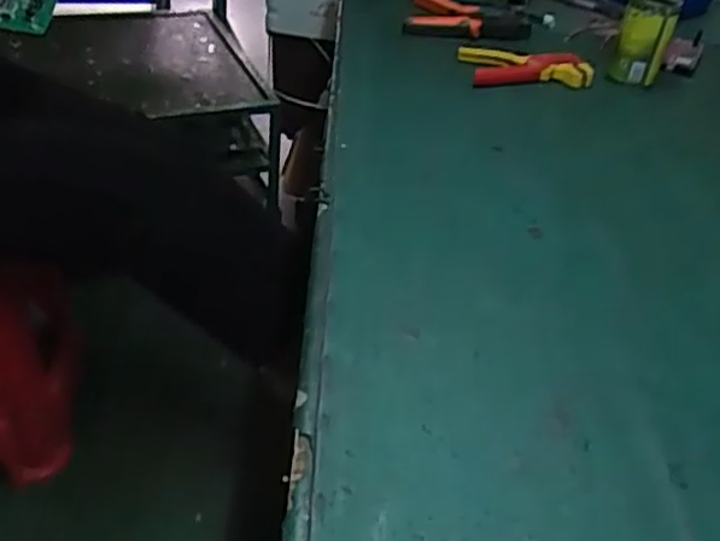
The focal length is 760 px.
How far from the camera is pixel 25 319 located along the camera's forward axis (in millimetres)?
1064

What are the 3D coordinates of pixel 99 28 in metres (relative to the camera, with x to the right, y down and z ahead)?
(-0.622, -0.577, 1.825)

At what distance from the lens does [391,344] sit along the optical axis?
577mm

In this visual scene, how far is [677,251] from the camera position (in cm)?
70.1

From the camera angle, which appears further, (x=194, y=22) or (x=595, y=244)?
(x=194, y=22)

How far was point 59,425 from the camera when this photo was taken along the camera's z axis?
1.183 metres

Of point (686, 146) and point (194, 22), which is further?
point (194, 22)

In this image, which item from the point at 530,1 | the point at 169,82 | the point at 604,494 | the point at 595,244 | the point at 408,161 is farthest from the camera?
the point at 169,82

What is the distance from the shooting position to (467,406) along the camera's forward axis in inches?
21.20

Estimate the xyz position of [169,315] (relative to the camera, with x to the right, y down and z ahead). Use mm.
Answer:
(-274, 65, 1100)

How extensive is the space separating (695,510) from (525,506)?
11.2cm

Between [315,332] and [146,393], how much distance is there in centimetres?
80.6

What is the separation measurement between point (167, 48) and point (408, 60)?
37.36 inches

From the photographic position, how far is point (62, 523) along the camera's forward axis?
1.183 meters

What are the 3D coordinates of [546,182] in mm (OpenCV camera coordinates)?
(194, -91, 794)

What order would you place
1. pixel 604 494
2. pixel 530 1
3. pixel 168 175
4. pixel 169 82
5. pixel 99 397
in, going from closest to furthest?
pixel 604 494, pixel 168 175, pixel 530 1, pixel 99 397, pixel 169 82

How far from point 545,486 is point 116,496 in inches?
35.89

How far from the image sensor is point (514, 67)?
3.152 ft

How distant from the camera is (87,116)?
3.332 ft

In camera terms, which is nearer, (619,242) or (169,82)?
(619,242)

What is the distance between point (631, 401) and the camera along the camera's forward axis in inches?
21.69

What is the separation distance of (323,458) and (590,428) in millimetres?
187

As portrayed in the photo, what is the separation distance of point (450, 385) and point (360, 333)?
81 millimetres
